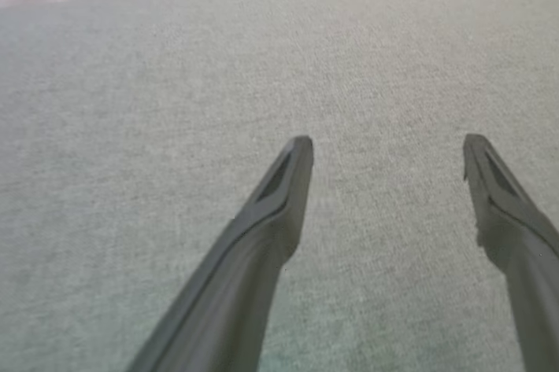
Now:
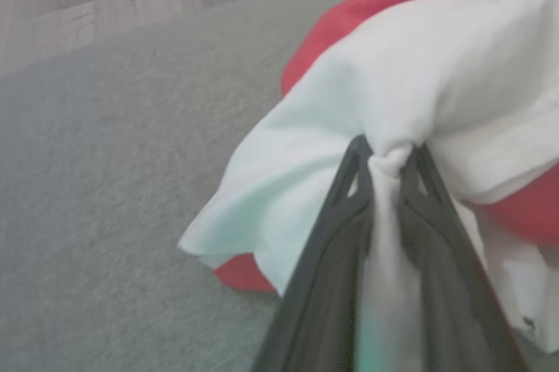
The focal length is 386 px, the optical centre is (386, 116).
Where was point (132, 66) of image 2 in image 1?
[129, 7]
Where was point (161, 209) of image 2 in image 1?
[105, 85]
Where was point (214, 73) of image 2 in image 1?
[191, 20]
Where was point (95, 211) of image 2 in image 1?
[53, 78]
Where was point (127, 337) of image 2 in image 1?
[35, 153]
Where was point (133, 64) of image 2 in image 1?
[131, 6]
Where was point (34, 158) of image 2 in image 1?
[24, 43]
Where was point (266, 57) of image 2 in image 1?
[237, 17]
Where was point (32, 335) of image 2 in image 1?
out of view
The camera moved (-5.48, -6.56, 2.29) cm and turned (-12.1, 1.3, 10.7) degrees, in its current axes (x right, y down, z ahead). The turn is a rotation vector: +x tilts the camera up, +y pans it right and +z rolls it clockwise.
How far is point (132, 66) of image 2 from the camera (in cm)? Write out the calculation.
In image 1: (129, 7)
Lens distortion: small
Corrected for the turn = (129, 7) rotated by (12.1, -1.3, -10.7) degrees = (71, -33)
Disparity in y = -33 - 66 = -99 px
Pixels from centre = -33 - 116 = -149 px
Depth = (focal length · move down - pixels from centre · move ahead) / disparity = (386 · (-6.56) - (-149) · 2.29) / (-99) = (-2532.16 - (-341.21)) / (-99) = -2190.95 / (-99) = 22.1 cm
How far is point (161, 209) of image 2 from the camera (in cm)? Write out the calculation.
In image 1: (105, 85)
Lens distortion: too large to triangulate
Estimated depth ≈ 15.7 cm
